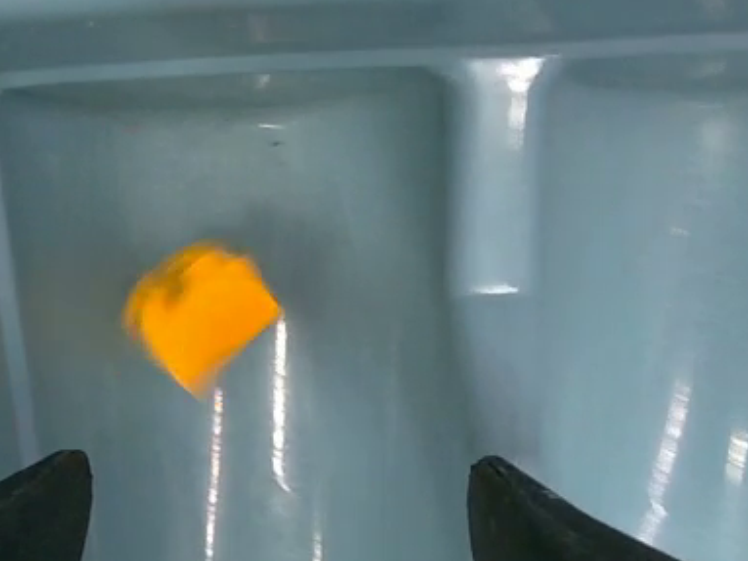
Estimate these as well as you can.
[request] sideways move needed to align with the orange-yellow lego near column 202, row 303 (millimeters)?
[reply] left 19 millimeters
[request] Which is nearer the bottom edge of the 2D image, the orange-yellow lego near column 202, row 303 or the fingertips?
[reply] the fingertips
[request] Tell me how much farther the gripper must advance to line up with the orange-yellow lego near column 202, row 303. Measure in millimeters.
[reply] 49 millimeters
